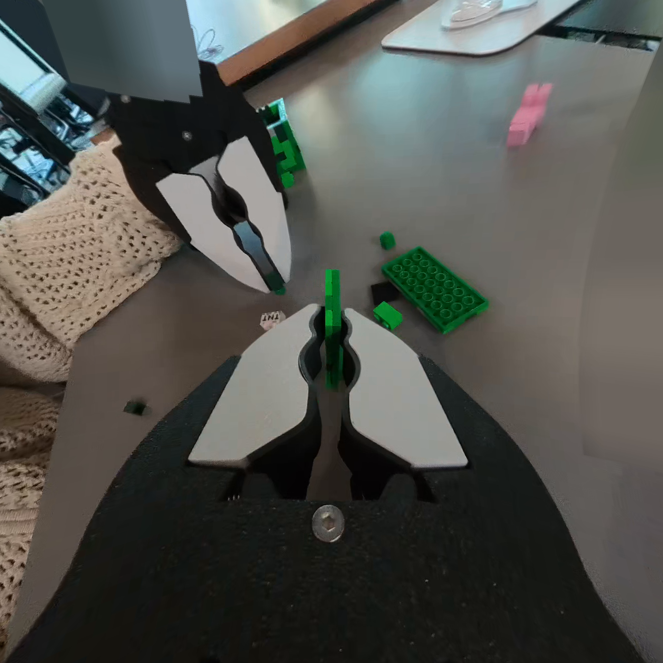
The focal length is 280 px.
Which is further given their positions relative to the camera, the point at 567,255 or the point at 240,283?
the point at 240,283

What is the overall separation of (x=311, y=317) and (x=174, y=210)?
12.6 centimetres

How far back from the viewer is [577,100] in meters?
0.230

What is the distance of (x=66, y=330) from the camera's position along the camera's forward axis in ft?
0.899

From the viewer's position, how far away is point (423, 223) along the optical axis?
215 millimetres

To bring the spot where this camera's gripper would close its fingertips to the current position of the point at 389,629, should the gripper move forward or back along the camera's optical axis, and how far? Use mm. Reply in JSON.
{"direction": "back", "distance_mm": 105}

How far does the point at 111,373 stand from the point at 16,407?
0.149 meters

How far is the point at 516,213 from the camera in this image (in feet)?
0.632

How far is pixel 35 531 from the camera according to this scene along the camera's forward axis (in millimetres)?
185

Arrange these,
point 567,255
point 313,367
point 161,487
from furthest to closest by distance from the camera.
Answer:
1. point 567,255
2. point 313,367
3. point 161,487

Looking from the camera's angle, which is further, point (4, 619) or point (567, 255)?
point (4, 619)

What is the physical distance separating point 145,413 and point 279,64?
664mm

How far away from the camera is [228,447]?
0.066 meters

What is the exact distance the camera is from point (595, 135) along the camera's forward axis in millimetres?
205

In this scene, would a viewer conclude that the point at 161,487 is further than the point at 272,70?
No

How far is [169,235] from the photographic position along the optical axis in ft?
0.906

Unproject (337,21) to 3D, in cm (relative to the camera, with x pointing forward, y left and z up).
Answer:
(50.8, -1.1, 56.6)

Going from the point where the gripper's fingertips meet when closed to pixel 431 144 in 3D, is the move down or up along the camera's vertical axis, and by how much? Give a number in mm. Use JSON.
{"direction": "up", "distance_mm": 166}

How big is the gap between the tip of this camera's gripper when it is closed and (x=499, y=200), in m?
0.161

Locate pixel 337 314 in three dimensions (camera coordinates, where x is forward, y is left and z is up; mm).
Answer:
(115, -2, 7)

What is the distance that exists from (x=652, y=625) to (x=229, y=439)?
151mm

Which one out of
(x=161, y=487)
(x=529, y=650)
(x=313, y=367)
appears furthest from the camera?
(x=313, y=367)

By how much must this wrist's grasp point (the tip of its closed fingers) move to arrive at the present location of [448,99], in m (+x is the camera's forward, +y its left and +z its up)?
(0.150, -0.123, 0.235)

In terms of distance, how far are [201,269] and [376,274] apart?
0.589 feet

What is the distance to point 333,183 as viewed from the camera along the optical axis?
0.921ft

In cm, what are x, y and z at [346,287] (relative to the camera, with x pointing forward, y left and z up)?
(20.8, -1.1, 3.3)

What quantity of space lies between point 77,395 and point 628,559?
356 mm
